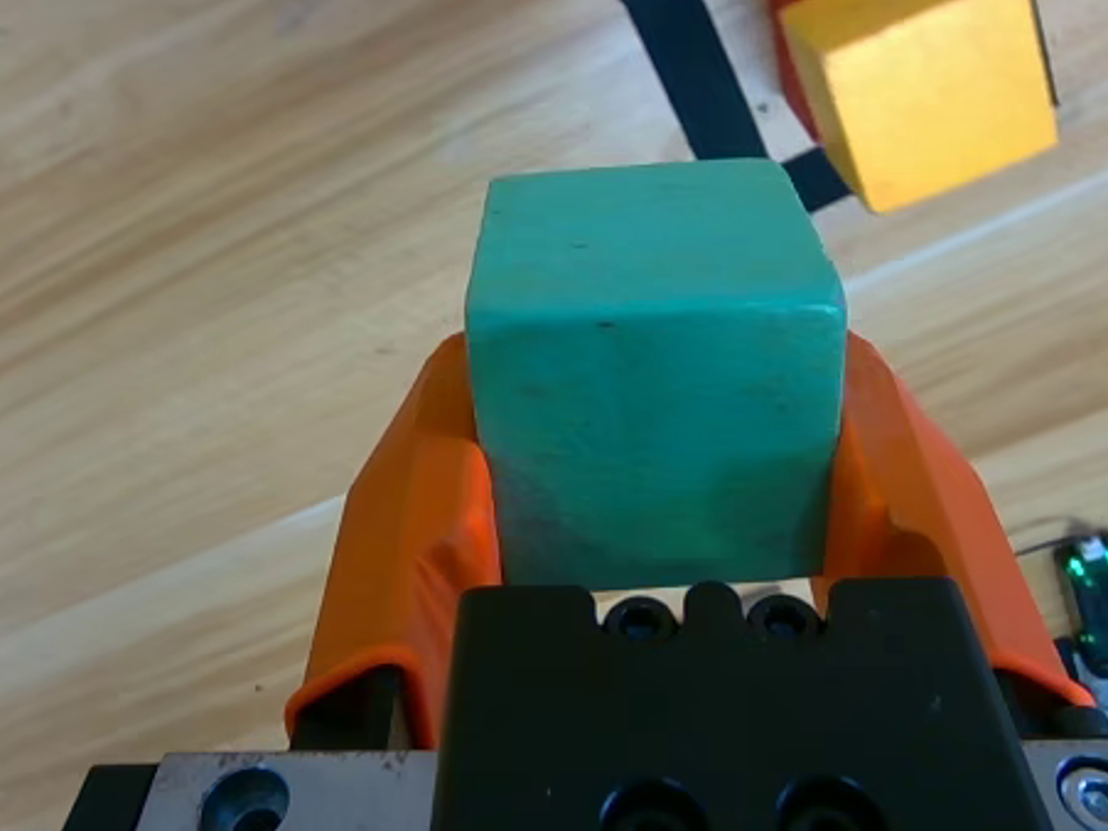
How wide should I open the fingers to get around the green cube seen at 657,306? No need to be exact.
About 4 cm across.
